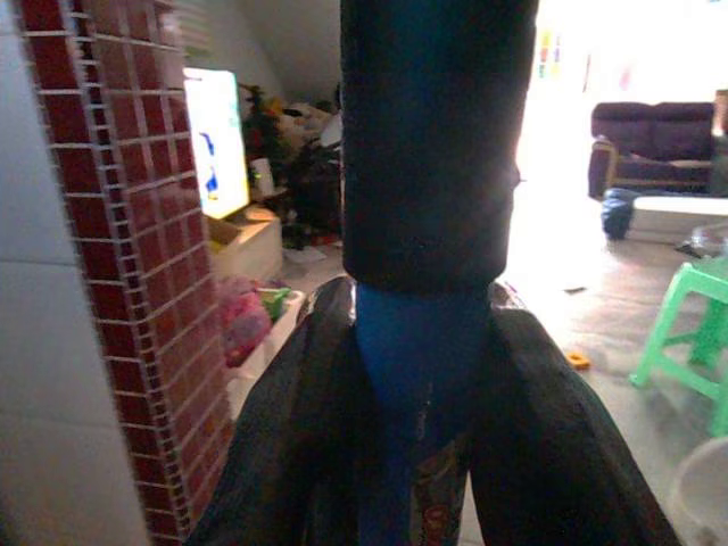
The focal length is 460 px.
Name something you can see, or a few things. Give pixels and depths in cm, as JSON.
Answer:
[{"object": "blue broom handle", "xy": [413, 393], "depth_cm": 6.9}]

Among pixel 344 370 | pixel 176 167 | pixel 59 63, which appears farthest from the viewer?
pixel 176 167

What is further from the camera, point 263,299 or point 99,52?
point 263,299

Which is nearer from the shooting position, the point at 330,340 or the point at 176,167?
the point at 330,340

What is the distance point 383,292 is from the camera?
0.211 feet

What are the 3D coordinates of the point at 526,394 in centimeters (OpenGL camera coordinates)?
(2.2, -1.7, -6.2)

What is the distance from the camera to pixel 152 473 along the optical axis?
58.4 cm

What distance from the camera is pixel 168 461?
57.5 centimetres

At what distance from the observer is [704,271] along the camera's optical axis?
120.8cm

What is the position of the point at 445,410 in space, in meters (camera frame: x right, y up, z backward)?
(0.013, -0.023, -0.072)

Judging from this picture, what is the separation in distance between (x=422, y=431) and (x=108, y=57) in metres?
0.49

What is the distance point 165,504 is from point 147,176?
1.373 feet

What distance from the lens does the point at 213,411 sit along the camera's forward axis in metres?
0.67

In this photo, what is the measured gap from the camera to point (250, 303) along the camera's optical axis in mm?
933

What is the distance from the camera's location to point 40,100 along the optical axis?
1.440ft

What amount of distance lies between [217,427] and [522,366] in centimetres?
70.6

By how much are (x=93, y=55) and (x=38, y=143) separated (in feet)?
0.36

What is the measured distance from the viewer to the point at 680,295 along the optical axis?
124.4cm
